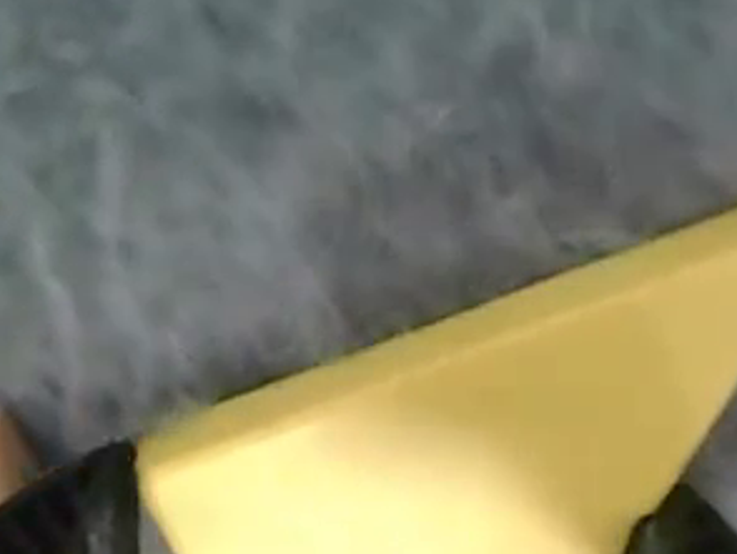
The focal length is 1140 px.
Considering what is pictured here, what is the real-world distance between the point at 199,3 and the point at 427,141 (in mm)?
24

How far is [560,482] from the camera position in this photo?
112 millimetres

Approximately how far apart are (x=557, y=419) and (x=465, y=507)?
1.3 centimetres

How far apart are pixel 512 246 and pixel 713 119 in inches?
0.80

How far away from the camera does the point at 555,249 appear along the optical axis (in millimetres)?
111

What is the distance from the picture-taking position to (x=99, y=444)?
11.7 cm

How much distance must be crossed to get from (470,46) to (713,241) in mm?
27

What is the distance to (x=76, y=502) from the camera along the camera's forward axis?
107 mm

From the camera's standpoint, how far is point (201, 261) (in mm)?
110

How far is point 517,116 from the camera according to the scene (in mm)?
106

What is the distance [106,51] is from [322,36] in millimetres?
20

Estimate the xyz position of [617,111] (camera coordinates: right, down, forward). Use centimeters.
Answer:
(2.2, -1.5, 10.6)

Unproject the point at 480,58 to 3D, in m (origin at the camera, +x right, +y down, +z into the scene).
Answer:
(0.010, -0.019, 0.104)

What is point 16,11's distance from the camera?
0.100 m

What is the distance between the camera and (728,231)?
0.353ft

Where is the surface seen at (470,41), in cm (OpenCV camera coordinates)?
(0.9, -2.1, 10.3)

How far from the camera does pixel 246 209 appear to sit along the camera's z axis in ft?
0.355
